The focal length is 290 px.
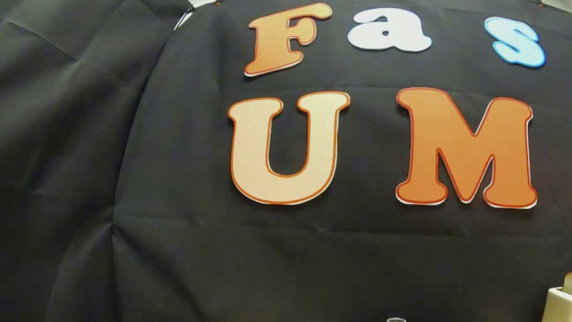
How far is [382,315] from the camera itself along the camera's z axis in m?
0.514

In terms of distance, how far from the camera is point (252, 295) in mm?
599

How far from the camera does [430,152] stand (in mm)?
569

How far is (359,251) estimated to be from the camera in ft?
1.839

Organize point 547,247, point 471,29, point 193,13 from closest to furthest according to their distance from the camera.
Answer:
point 547,247 < point 471,29 < point 193,13

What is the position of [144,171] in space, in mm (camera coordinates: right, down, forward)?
(-383, 16, 694)

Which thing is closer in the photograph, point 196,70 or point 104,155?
point 104,155

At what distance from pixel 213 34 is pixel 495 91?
35.78 inches

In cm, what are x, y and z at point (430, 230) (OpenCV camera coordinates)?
(31.1, 16.2, 53.0)

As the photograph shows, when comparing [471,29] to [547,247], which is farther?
[471,29]

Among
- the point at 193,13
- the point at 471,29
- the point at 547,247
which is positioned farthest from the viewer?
the point at 193,13

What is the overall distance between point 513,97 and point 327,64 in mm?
521

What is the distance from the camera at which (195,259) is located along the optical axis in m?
0.646

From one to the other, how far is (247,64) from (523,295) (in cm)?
107.3

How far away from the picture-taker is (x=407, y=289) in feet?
1.687

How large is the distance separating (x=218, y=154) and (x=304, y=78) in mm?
324

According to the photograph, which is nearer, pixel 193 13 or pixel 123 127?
pixel 123 127

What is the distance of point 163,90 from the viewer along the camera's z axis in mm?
807

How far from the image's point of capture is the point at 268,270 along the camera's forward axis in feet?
1.979

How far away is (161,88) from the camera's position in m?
0.811

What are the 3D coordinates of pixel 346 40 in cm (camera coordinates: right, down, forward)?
(16.3, -41.7, 75.9)

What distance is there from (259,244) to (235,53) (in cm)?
66.9

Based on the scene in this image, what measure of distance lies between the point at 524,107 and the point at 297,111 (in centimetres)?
61.3
